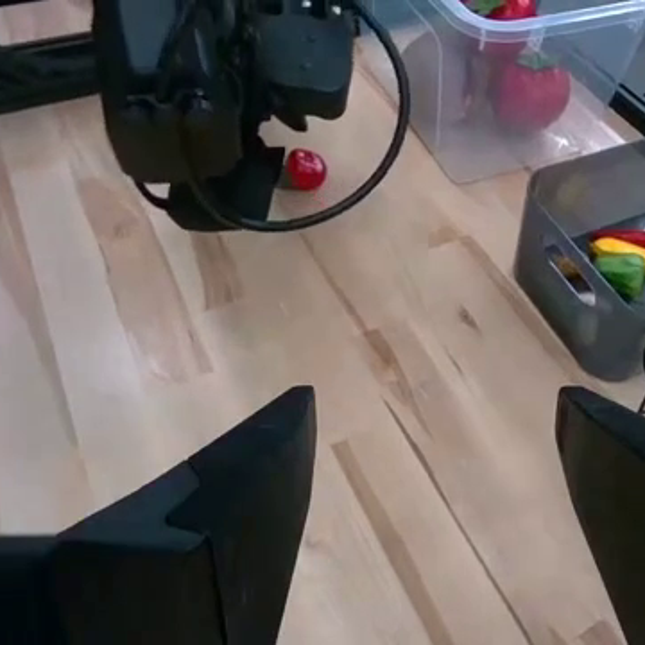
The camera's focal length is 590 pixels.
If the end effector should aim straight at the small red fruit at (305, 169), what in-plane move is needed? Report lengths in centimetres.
left 8.4, up 0.4
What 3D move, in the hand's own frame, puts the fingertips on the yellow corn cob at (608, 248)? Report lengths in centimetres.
right 15.0, down 4.9, forward 33.8
